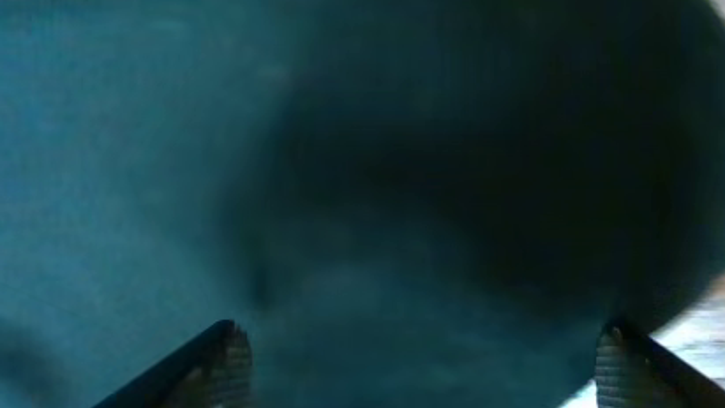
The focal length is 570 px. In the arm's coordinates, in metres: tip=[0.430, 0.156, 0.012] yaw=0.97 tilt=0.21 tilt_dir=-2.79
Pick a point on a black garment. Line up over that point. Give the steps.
Black garment: pixel (314, 85)
Going straight down, the gripper lands at: (438, 290)
Offset right in the image ≈ -0.023 m
Offset up in the image ≈ 0.040 m
Image right, in the arm's axes = (cos(yaw), sin(yaw)) = (cos(0.97), sin(0.97)) = (0.565, 0.825)
Image up, in the arm's axes = (-sin(yaw), cos(yaw)) = (-0.825, 0.565)
Move = offset right × image right + offset up × image up = -0.023 × (0.565, 0.825) + 0.040 × (-0.825, 0.565) = (-0.046, 0.004) m
Goal = tip + move = (0.430, 0.156) + (-0.046, 0.004) = (0.384, 0.160) m
Distance to move = √((-0.046)² + 0.004²) = 0.046 m
Lined up before moving (within 0.02 m)? 0.046 ≥ 0.02, so no
